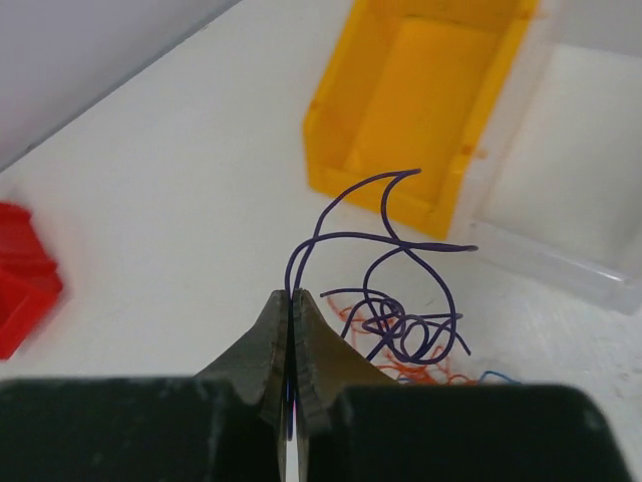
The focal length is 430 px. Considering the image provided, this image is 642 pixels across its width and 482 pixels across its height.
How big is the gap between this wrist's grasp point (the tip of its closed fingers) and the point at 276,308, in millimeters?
29

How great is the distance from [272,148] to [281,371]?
0.364m

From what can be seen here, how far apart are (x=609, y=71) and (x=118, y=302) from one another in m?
0.499

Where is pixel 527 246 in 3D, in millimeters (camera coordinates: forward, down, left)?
(329, 4, -152)

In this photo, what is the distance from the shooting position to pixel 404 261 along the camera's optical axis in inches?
14.22

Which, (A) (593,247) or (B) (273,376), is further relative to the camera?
(A) (593,247)

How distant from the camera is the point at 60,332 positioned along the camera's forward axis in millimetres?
506

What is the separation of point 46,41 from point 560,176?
51.0 cm

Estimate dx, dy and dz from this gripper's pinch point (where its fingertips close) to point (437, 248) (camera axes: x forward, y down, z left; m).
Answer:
(0.204, -0.013, -0.103)

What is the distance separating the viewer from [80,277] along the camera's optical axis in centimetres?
50.2

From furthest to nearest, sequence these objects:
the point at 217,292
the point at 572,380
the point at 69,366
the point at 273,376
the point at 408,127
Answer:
the point at 69,366, the point at 217,292, the point at 408,127, the point at 572,380, the point at 273,376

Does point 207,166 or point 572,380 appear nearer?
point 572,380

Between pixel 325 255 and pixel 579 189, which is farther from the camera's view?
pixel 325 255

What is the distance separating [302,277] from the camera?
0.393 meters

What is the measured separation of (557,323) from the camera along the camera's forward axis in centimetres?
31.6

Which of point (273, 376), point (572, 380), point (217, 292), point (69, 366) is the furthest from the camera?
point (69, 366)

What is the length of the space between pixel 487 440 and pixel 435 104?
1.206ft

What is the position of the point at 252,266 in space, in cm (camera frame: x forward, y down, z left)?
(41.5, 2.5, 6.7)

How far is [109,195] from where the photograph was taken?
1.638ft

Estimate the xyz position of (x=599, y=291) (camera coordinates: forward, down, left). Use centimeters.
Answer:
(30.9, 3.5, -19.2)

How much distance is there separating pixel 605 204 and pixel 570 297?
0.070 metres

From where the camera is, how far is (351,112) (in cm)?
36.0

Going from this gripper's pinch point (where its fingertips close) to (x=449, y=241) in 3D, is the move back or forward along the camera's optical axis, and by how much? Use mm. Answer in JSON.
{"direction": "forward", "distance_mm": 194}

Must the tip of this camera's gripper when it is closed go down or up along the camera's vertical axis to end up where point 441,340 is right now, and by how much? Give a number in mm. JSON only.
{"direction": "down", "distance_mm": 59}

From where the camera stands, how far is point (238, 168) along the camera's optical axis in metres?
0.434

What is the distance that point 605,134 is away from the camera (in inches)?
12.55

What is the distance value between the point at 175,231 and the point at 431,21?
1.041ft
